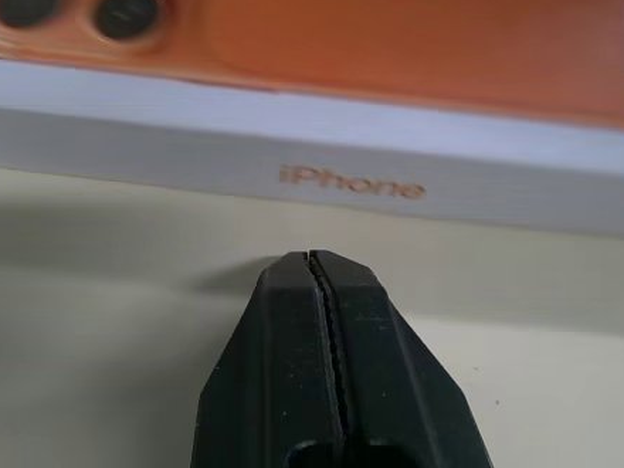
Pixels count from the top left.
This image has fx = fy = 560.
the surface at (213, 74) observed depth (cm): 8.9
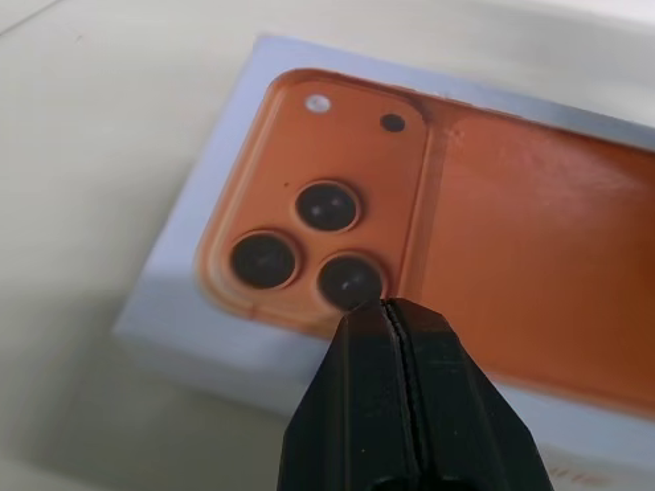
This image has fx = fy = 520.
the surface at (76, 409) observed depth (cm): 12.0
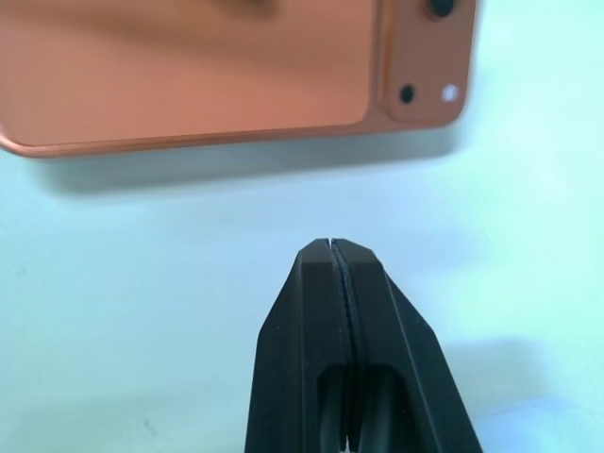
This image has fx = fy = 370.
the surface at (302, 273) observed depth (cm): 7.5
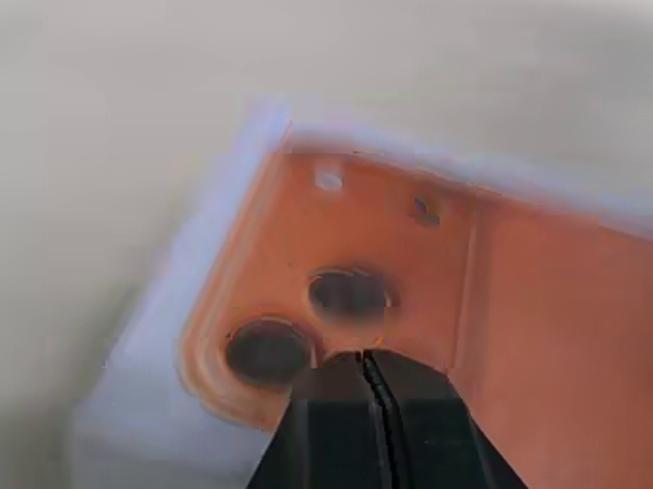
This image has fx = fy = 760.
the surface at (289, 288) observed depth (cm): 12.5
